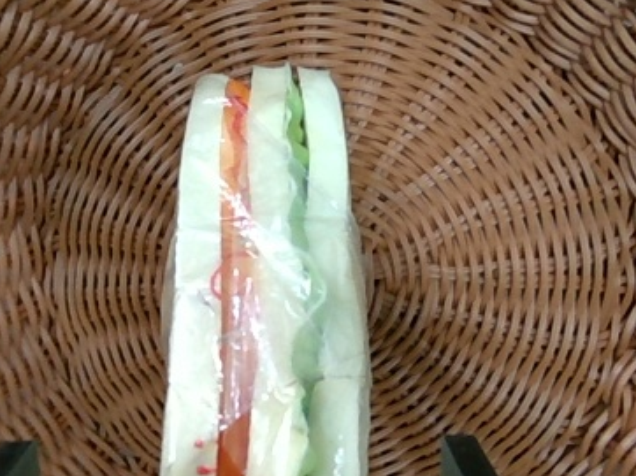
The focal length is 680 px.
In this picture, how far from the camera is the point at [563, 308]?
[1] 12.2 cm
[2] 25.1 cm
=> 2
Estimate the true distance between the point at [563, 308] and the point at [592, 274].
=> 1.6 cm
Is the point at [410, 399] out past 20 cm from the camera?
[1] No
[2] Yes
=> 2
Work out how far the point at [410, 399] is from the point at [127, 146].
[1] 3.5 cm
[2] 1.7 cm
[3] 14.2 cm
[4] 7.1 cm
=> 3
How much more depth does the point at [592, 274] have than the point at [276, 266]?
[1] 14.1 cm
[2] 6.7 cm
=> 2
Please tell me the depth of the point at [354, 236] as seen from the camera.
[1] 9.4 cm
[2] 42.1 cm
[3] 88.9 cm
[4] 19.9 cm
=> 4
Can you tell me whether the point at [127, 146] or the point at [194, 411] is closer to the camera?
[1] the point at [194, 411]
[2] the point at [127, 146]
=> 1
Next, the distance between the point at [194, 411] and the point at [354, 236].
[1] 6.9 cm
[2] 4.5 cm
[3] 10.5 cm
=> 1
